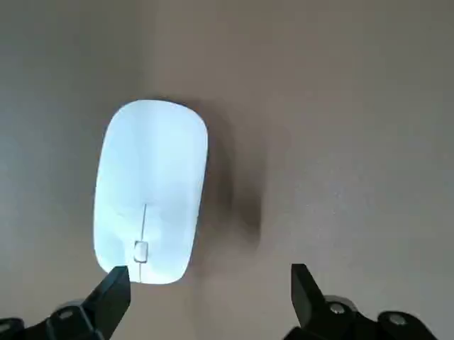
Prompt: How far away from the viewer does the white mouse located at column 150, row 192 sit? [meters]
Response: 0.151m or so.

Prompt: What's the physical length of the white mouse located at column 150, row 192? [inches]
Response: Roughly 4.1in at its longest.

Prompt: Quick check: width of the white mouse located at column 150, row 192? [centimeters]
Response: About 5.8cm.

